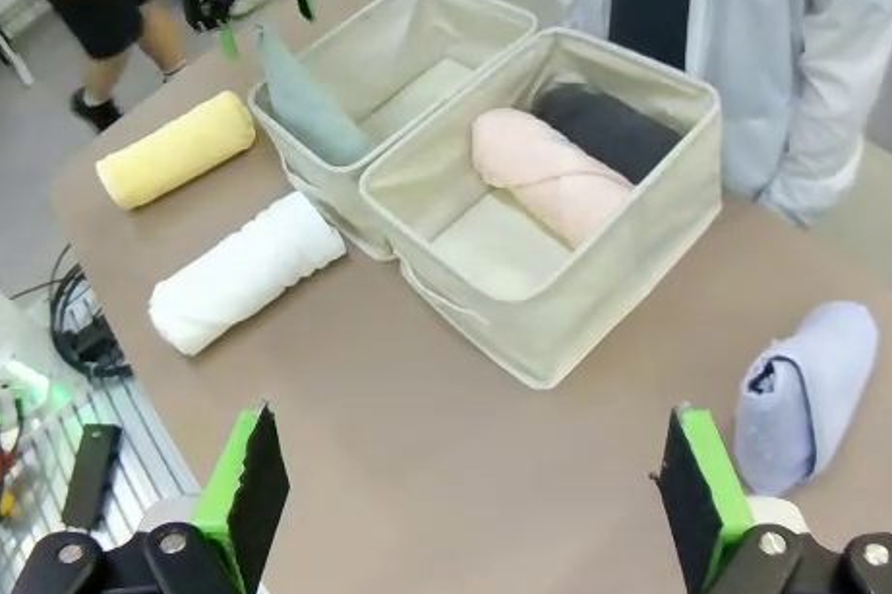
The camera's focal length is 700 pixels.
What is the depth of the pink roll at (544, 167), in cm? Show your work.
Physical size ≈ 7.4 cm
Endpoints: (521, 199), (566, 139)
Size in the image = √((566 - 521)² + (199 - 139)²) = 75 px
Distance = focal length × physical size / size in the image = 700 × 7.4 / 75 = 69.1 cm
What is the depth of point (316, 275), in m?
0.758
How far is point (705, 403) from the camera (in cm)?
56.4
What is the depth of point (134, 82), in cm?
291.5
